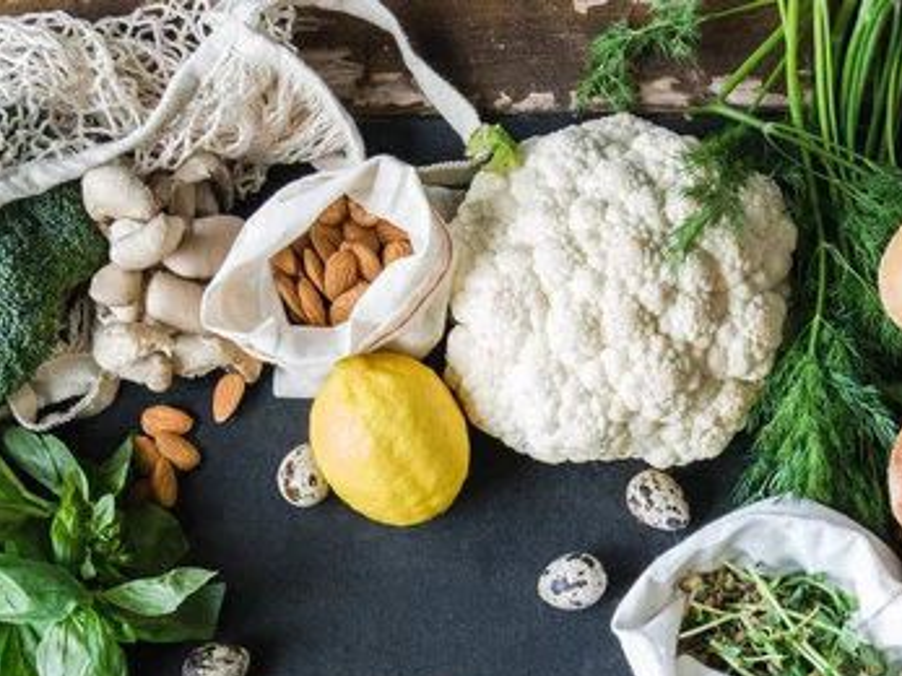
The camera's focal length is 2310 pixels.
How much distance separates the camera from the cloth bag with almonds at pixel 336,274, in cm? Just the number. 109.7
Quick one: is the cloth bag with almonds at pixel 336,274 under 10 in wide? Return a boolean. True
